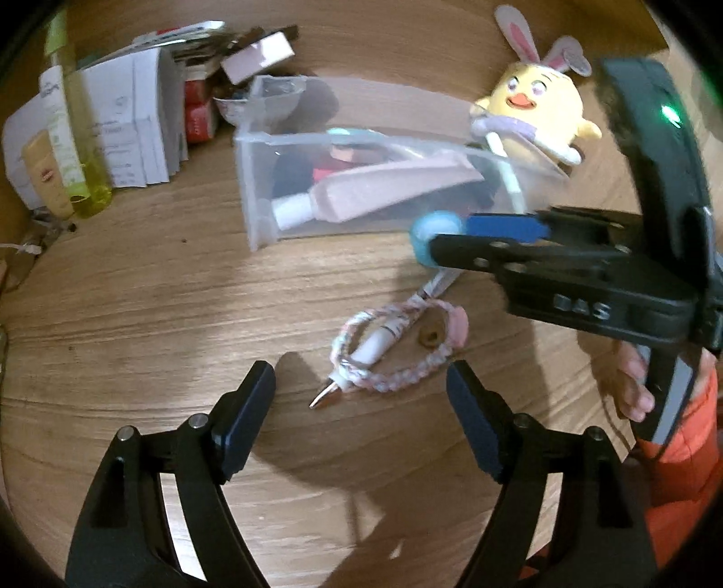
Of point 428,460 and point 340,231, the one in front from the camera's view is point 428,460.
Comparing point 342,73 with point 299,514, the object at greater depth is point 342,73.
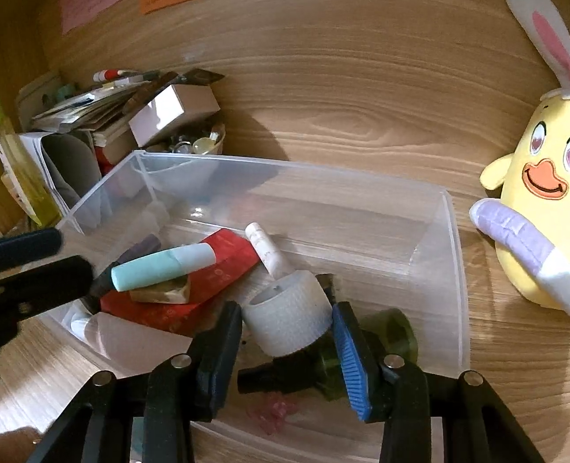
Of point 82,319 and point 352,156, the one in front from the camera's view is point 82,319.
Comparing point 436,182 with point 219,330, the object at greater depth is point 436,182.
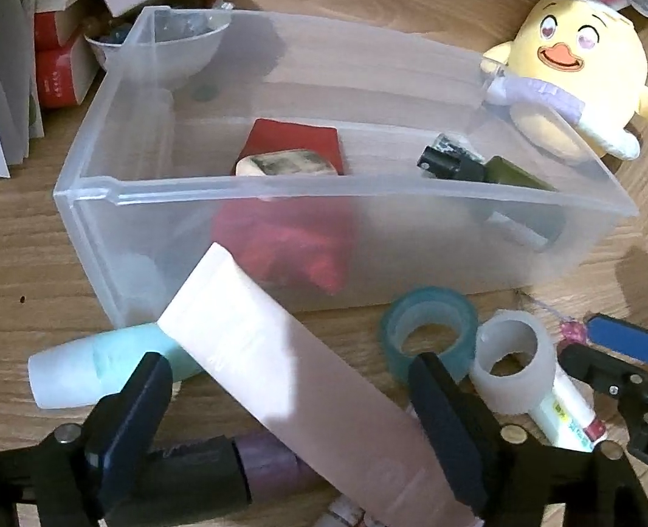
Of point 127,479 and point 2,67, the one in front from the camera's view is point 127,479.
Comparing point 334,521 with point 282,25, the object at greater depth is point 282,25.
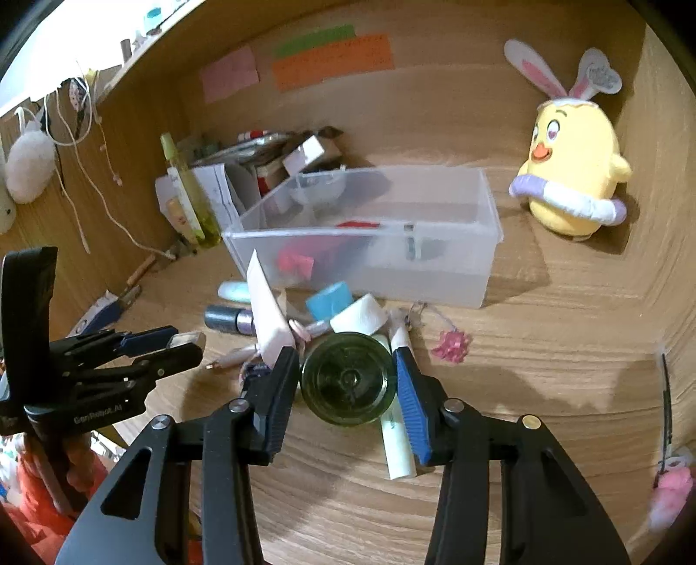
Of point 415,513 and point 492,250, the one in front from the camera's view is point 415,513.
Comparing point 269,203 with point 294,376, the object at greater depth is point 269,203.
